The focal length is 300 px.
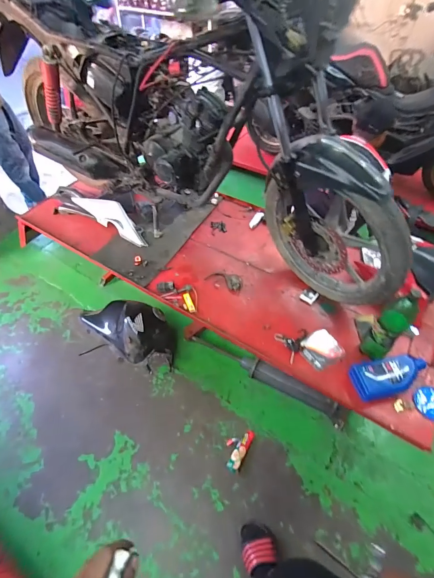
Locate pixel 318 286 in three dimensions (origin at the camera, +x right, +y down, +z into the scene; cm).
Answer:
(39.5, -0.9, 118.2)

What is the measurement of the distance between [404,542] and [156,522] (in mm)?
947

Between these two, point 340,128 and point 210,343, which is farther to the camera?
point 340,128

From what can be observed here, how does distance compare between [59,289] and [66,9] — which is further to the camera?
[59,289]

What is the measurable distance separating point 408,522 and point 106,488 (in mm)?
1204

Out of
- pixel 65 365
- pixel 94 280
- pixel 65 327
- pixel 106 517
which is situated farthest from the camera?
pixel 94 280

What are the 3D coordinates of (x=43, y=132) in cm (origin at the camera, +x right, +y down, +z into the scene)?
(-67.6, -60.9, 118.6)

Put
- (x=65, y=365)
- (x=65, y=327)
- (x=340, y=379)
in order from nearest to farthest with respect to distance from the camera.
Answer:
(x=340, y=379) → (x=65, y=365) → (x=65, y=327)

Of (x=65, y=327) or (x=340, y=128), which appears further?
(x=340, y=128)

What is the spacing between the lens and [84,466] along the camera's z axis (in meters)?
1.307

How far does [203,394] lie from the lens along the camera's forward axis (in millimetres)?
1487

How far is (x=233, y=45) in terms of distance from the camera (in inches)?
31.97

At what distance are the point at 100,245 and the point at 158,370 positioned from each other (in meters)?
0.691

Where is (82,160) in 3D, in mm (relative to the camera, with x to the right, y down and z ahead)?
(-542, -519, 1226)

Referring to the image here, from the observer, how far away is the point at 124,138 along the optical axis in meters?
1.130

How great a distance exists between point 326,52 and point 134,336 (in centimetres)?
115.5

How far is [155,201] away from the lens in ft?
3.928

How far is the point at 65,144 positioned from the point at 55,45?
0.316 m

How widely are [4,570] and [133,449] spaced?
20.46 inches

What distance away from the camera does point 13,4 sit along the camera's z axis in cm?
101.4

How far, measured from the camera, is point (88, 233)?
153.8cm

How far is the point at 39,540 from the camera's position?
1148 mm

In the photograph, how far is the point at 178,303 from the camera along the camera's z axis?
1.212 m
